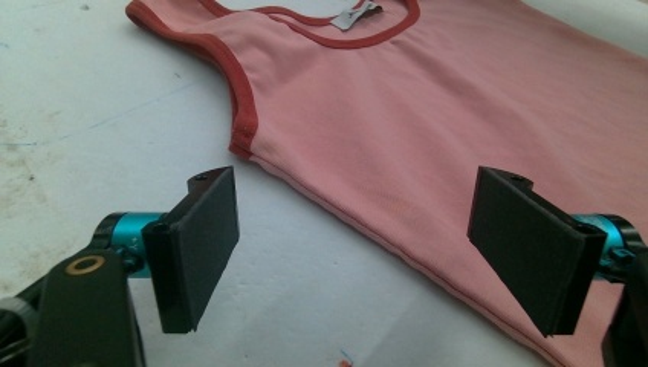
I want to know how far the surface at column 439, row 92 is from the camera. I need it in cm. Close to 21.3 cm.
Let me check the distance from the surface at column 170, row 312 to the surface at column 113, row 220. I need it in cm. approx 2.3 cm
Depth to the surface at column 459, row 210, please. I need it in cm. Looks like 15.1 cm.
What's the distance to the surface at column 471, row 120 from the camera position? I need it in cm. The camera is 19.8 cm from the surface at column 471, row 120.
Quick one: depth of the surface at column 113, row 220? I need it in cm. About 7.0 cm from the camera.
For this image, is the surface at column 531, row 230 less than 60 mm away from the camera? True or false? False
